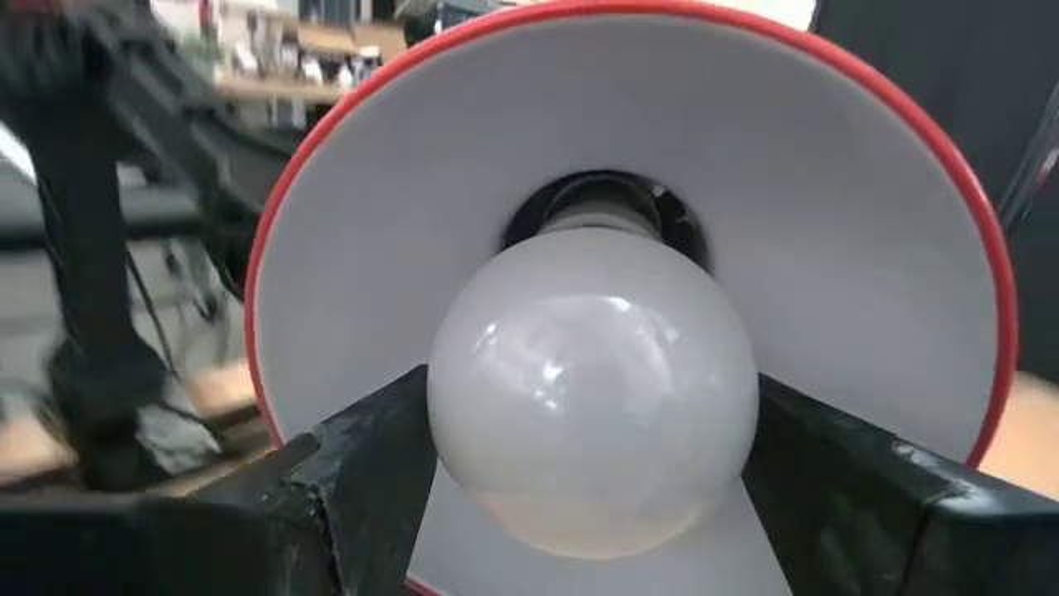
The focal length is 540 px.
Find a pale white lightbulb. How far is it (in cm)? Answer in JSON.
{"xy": [589, 389], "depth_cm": 7.8}
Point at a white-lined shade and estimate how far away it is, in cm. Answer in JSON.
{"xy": [844, 232], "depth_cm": 10.3}
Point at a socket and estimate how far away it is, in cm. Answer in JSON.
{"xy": [604, 197], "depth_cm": 11.5}
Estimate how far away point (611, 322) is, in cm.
8.1
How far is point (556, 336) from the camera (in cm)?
8.1
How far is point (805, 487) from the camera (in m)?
0.079
